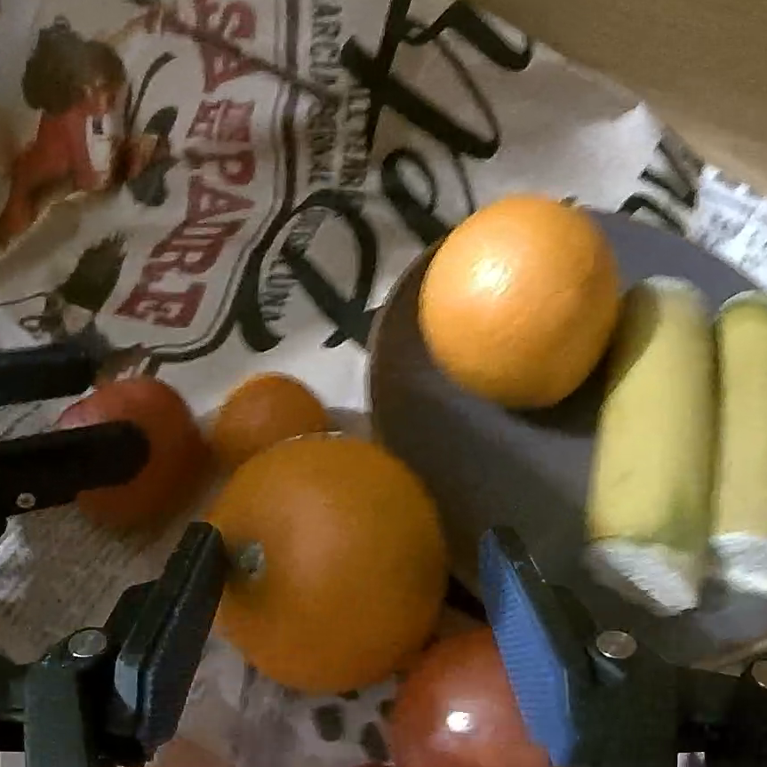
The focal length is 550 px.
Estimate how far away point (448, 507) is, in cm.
15.4
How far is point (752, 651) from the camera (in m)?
0.111
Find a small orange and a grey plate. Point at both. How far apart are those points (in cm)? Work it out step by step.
Small orange: pixel (267, 411), depth ~ 15.7 cm
Grey plate: pixel (494, 467), depth ~ 16.9 cm
Offset across the image ~ 7.2 cm
Depth offset = 16.9 - 15.7 = 1.2 cm
Total distance = sqrt(offset across the image**2 + depth offset**2) = sqrt(7.2**2 + 1.2**2) = 7.3 cm
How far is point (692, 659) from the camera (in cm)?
11.5
